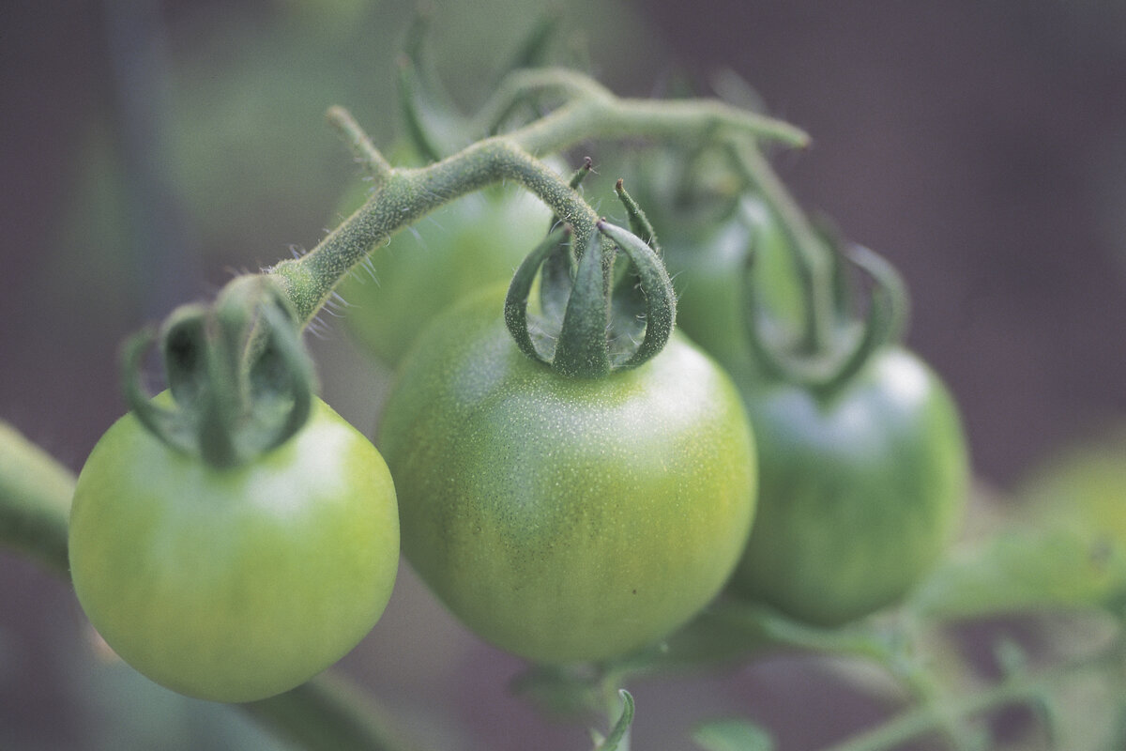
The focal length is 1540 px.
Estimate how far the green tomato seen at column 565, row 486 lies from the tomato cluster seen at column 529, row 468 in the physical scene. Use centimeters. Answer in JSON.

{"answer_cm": 0.4}

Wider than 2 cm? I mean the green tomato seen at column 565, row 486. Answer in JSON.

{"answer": true}

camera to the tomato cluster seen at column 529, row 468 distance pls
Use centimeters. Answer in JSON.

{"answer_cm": 14.3}

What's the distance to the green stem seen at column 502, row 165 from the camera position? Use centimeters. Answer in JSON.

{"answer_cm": 14.5}

